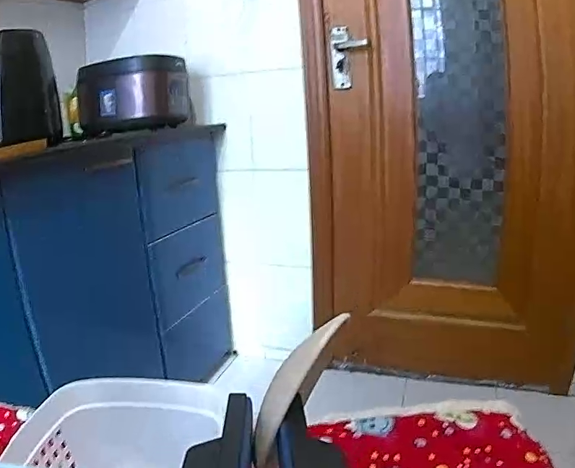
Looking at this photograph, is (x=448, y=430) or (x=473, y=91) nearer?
(x=448, y=430)

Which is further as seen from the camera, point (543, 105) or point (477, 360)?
point (477, 360)

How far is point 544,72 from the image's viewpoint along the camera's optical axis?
0.989m

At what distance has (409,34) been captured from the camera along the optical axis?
1090 millimetres

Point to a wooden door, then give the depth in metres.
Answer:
(448, 82), 1.096 metres

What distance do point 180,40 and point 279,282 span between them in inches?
33.23

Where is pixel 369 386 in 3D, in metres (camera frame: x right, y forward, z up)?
(0.261, 1.310, -0.469)

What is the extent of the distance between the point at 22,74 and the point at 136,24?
625 mm

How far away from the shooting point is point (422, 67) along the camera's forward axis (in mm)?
1108

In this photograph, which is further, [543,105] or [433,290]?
[433,290]

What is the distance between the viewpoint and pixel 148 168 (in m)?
1.017

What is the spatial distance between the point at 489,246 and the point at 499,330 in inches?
10.17

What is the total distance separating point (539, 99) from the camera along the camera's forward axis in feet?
3.330

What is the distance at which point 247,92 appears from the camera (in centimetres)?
127.7

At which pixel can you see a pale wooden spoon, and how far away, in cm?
(297, 371), 11.2 cm

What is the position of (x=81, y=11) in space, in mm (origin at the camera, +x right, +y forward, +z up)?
(-723, 1351, 841)

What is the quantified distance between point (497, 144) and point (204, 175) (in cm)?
83.4

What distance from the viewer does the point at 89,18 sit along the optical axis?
4.461 feet

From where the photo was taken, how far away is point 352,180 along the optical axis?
1246mm
